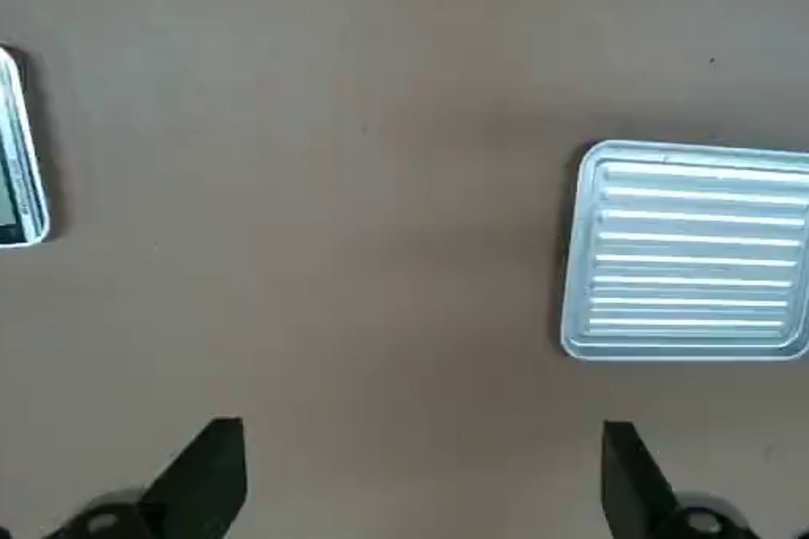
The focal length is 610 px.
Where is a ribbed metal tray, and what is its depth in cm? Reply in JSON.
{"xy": [700, 246], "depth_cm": 55.6}
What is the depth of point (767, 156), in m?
0.54
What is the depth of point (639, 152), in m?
0.52
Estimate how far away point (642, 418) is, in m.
0.59
